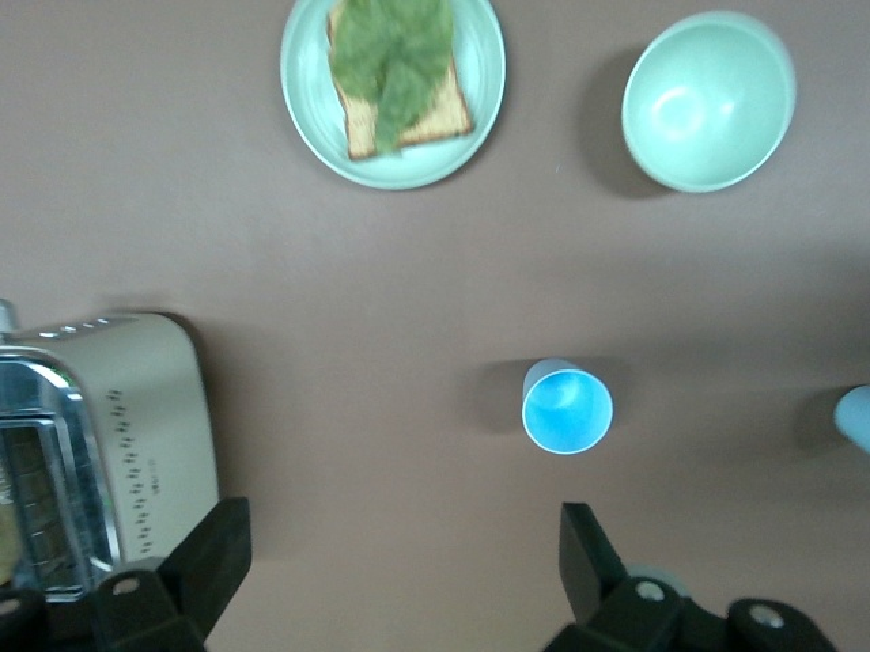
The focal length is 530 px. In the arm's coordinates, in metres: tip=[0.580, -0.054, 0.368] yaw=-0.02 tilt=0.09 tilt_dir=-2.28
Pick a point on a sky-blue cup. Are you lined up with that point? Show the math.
Sky-blue cup: at (566, 401)
Spot straight below the gripper: (449, 336)
Offset right in the picture ≈ 0.116 m
Offset up in the picture ≈ -0.067 m
Picture right, in the arm's axes = (cos(yaw), sin(yaw)) = (cos(-0.02), sin(-0.02)) = (1.000, -0.020)
Picture up, in the arm's axes = (-sin(yaw), cos(yaw)) = (0.020, 1.000)
Move = offset right × picture right + offset up × picture up = 0.116 × (1.000, -0.020) + (-0.067) × (0.020, 1.000) = (0.115, -0.069) m
Target = tip + move = (0.580, -0.054) + (0.115, -0.069) = (0.695, -0.123) m
Length of the move = √(0.115² + (-0.069)²) = 0.134 m
Lined up (within 0.02 m)? 0.134 ≥ 0.02, so no
